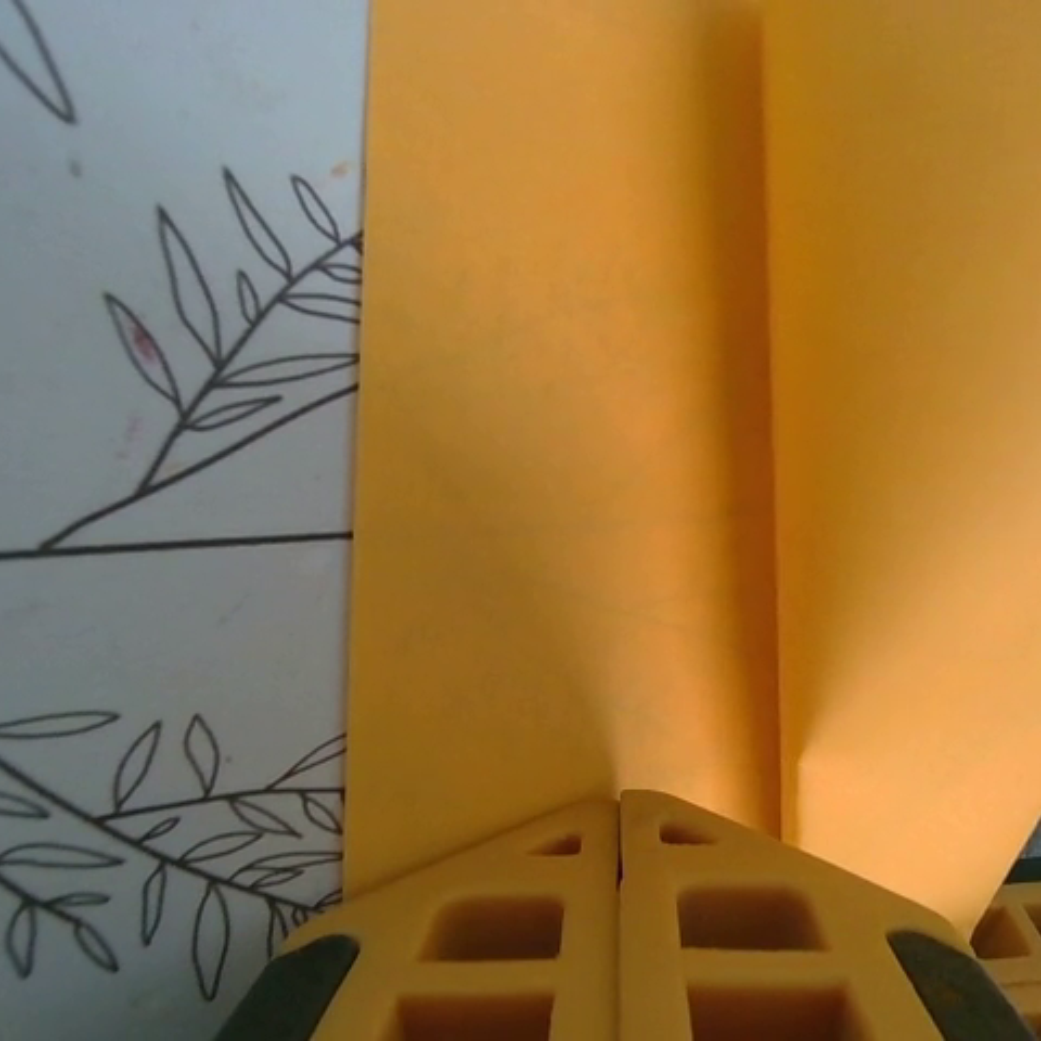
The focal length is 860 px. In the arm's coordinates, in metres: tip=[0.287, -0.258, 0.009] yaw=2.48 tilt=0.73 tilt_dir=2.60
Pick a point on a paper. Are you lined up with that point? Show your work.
Paper: at (575, 623)
Going straight down, the gripper lands at: (609, 830)
Offset right in the picture ~ -0.004 m
Offset up in the picture ~ 0.028 m
Picture right, in the arm's axes = (cos(yaw), sin(yaw)) = (cos(2.48), sin(2.48)) = (-0.789, 0.614)
Picture up, in the arm's axes = (-sin(yaw), cos(yaw)) = (-0.614, -0.789)
Move = offset right * picture right + offset up * picture up = -0.004 * (-0.789, 0.614) + 0.028 * (-0.614, -0.789) = (-0.014, -0.025) m
Target = tip + move = (0.287, -0.258) + (-0.014, -0.025) = (0.273, -0.283) m
Length of the move = sqrt((-0.014)**2 + (-0.025)**2) = 0.029 m
Lined up (within 0.02 m)? 0.029 >= 0.02, so no
